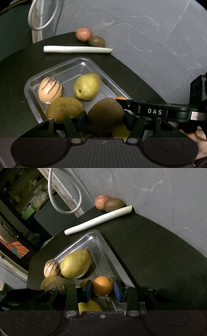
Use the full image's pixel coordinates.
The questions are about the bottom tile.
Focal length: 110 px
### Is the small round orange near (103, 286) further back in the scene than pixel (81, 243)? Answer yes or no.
No.

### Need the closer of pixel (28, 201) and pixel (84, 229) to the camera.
pixel (84, 229)

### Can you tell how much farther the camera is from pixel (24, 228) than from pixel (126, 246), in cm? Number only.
123.8

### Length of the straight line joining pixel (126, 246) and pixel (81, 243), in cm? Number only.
13.4

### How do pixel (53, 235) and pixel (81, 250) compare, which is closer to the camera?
pixel (81, 250)

